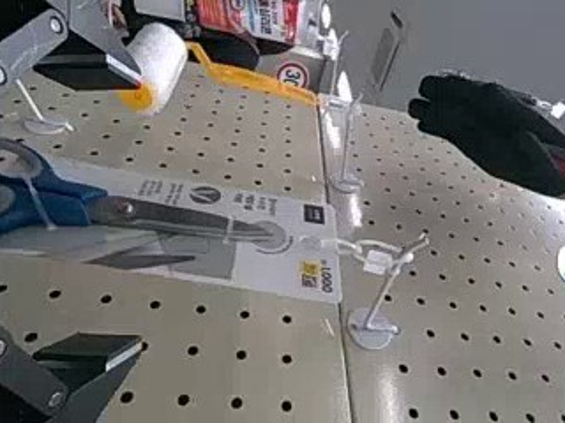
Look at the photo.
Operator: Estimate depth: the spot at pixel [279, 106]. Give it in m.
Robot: about 0.495 m
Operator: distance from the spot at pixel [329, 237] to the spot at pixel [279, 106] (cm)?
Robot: about 32.4 cm
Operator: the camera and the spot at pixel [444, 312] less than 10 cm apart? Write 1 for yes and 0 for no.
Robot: 0
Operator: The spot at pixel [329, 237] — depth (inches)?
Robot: about 8.3 in
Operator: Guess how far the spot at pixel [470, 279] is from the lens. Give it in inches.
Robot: about 13.0 in
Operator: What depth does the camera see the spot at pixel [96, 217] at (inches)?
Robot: about 7.4 in
